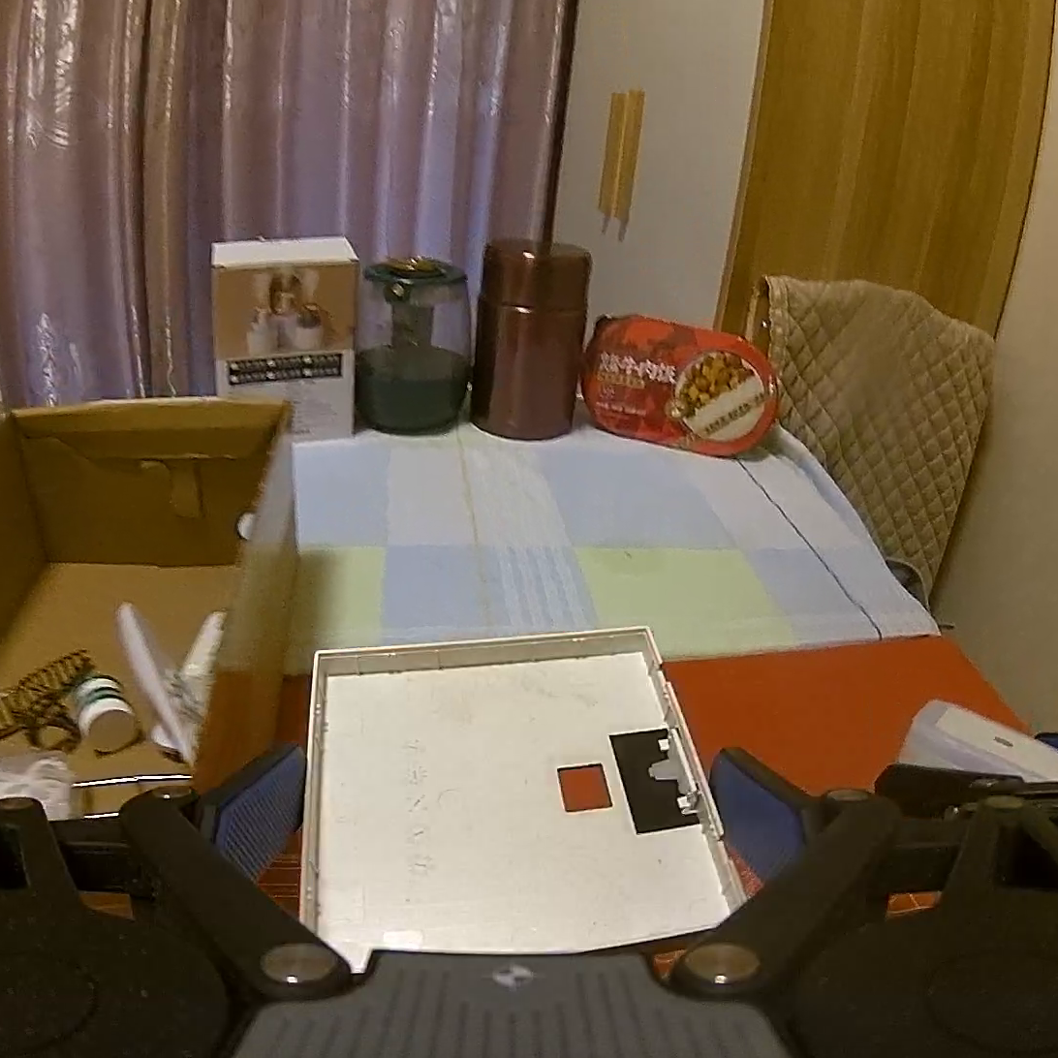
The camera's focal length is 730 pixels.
- gripper aperture needed for the brown canister? [m] Answer in a sentence.
- Side to side, the width of the brown canister is about 0.105 metres.
- what's the real distance the cardboard box at (285, 298) to the brown canister at (532, 302)
[m] Answer in a sentence.
- Measured point to point, the cardboard box at (285, 298) and the brown canister at (532, 302) are 0.232 metres apart.
